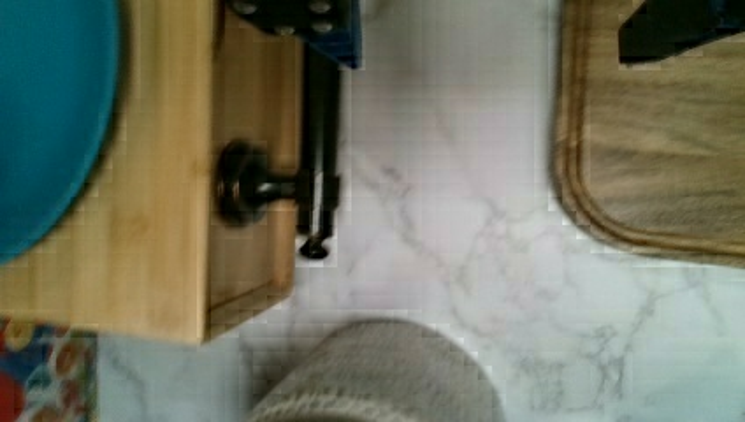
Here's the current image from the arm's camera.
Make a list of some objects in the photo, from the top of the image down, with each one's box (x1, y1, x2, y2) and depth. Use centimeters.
- blue plate: [0, 0, 119, 264], 27.5 cm
- wooden cutting board: [555, 0, 745, 266], 32.5 cm
- wooden drawer box: [0, 0, 302, 343], 26.9 cm
- gray woven basket: [250, 322, 504, 422], 27.7 cm

